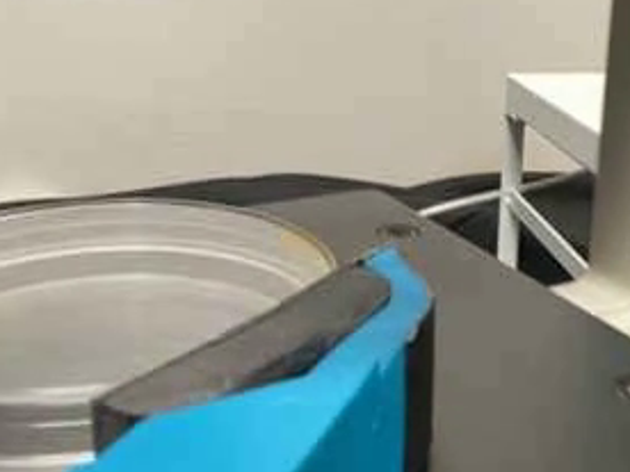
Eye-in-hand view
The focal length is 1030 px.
Question: Tell me if the point at (x=115, y=174) is nearer to the camera than 0.6m.
(A) Yes
(B) No
Answer: B

Question: Taking depth into account, what's the distance between the point at (x=60, y=188) and the point at (x=297, y=1)?
(A) 0.268m
(B) 0.156m
Answer: A

Question: From where this photo was taken, how far away is the point at (x=124, y=83)?
(A) 0.904m
(B) 1.608m
Answer: A

Question: How far into the scene is the point at (x=480, y=53), counting from the camera?
(A) 0.518m
(B) 1.706m
(C) 0.940m
(D) 0.286m
Answer: C

Question: From where this photo was taken, how far away is the point at (x=60, y=188)?
(A) 0.600m
(B) 0.930m
Answer: B

